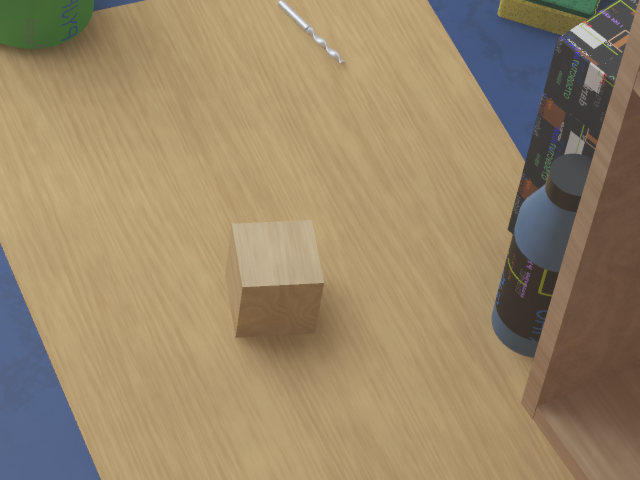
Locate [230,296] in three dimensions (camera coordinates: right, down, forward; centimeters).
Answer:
(-5.0, 3.2, 136.9)

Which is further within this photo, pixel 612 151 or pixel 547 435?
pixel 547 435

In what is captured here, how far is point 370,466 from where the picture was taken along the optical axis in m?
1.312

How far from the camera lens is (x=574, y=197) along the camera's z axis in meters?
1.282

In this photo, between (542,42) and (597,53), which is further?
(542,42)

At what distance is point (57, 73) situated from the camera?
1.472 metres

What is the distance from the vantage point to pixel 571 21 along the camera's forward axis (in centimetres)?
152.9

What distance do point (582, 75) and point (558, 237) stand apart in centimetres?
8.8

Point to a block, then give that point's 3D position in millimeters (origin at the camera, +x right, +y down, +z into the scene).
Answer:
(274,278), at (-25, 21, 1330)

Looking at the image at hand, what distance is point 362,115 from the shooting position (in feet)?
4.847

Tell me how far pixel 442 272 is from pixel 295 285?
11.3 cm

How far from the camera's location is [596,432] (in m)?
1.328

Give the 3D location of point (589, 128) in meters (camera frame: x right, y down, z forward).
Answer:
(0.147, -0.061, 1.326)

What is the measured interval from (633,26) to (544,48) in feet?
1.343

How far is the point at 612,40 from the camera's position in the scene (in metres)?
1.311

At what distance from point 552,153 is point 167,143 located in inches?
9.28

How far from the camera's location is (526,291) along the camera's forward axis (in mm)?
1334
